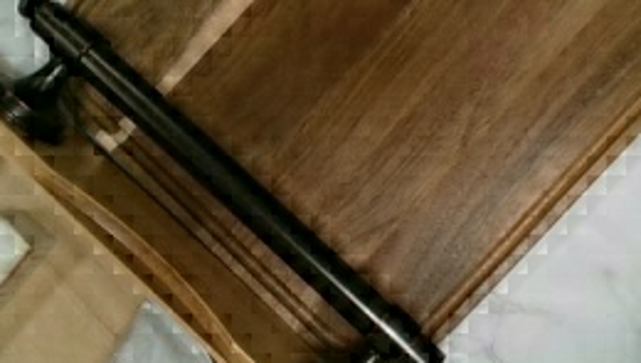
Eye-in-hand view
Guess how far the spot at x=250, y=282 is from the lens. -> 46.7 centimetres
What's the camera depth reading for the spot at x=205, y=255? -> 44.9 centimetres
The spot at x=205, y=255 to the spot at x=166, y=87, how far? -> 10.7 centimetres
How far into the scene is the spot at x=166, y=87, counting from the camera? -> 47.4 centimetres
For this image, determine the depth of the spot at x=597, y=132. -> 42.6 centimetres
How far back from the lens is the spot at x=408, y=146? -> 44.8 centimetres
